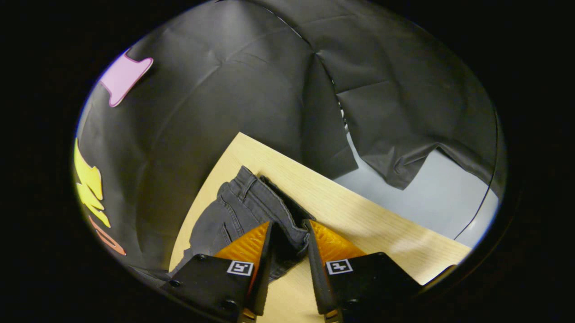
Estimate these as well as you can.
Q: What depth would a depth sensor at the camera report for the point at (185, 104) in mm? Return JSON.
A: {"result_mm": 265}
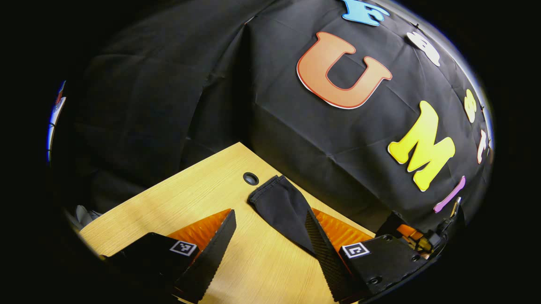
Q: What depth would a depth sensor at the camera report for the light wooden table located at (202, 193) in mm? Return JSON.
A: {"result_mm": 316}
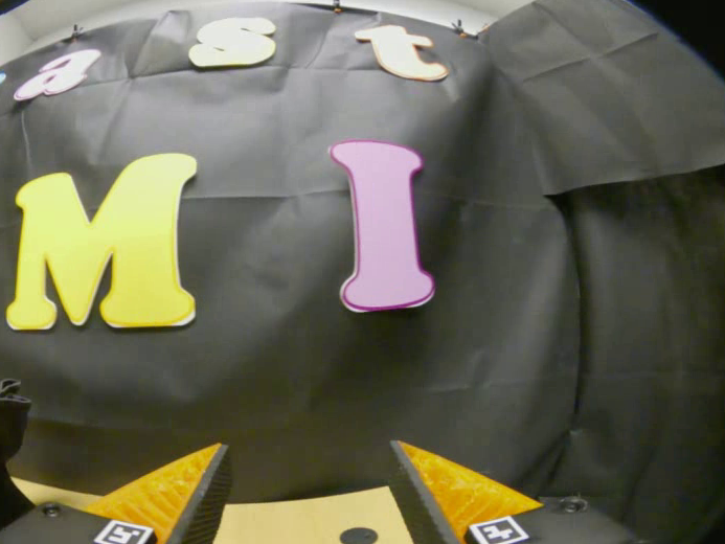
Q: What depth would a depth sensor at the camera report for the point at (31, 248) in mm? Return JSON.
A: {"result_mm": 359}
